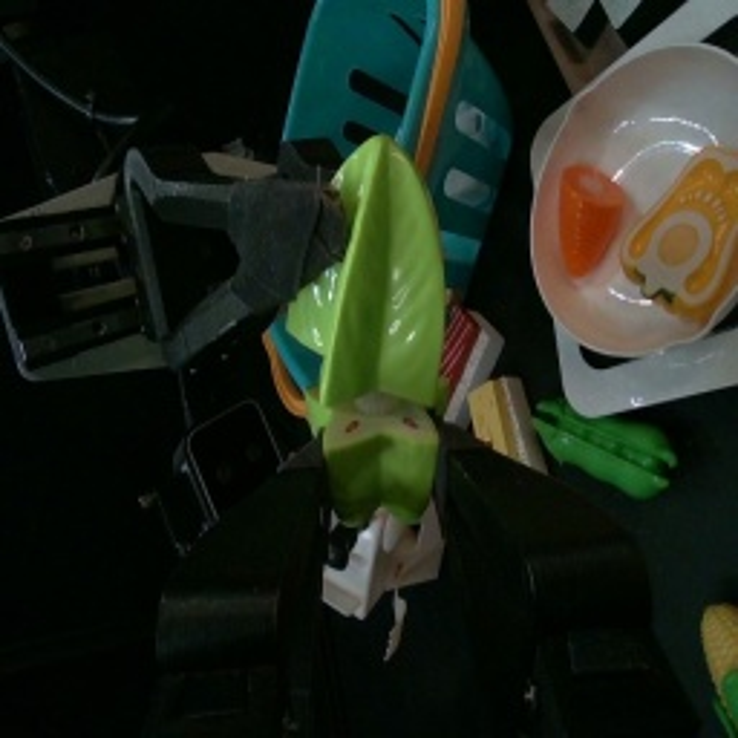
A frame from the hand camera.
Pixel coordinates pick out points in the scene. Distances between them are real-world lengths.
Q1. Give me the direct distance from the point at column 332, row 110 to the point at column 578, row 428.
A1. 348 millimetres.

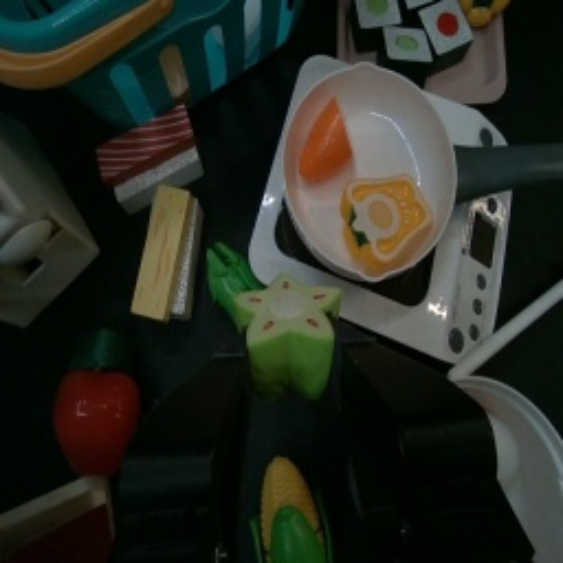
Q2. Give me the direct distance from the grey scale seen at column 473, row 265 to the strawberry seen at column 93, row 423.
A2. 315 millimetres.

